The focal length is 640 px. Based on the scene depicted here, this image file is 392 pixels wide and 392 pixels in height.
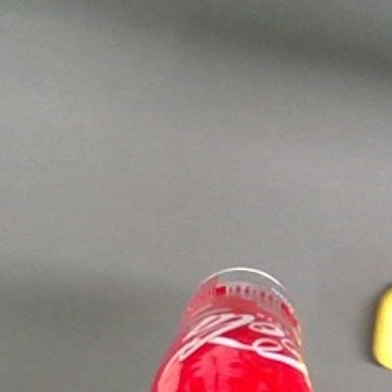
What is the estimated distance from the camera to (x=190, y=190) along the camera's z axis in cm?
63.7

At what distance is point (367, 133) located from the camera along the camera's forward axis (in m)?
0.613

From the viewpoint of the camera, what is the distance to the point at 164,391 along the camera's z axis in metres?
0.171

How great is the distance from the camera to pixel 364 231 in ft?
2.026

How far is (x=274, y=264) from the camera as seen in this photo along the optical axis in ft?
2.066

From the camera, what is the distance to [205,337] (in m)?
0.187

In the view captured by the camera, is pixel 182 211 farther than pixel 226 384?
Yes

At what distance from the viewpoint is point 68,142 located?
2.130 feet

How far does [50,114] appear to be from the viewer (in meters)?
0.650

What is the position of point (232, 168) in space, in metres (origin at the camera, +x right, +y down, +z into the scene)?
(0.037, -0.026, 0.630)

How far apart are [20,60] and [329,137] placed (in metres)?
0.311

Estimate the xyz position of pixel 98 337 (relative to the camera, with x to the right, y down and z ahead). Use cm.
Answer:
(-10.1, 14.6, 65.6)

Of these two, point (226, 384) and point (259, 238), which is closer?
point (226, 384)

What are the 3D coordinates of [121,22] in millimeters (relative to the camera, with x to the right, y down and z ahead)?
(-70, -165, 636)

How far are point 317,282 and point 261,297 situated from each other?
1.398ft

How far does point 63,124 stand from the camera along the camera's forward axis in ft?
2.128

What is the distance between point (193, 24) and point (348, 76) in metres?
0.156

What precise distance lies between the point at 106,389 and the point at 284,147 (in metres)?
0.310

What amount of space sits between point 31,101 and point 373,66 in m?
0.333

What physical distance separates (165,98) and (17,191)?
0.177m
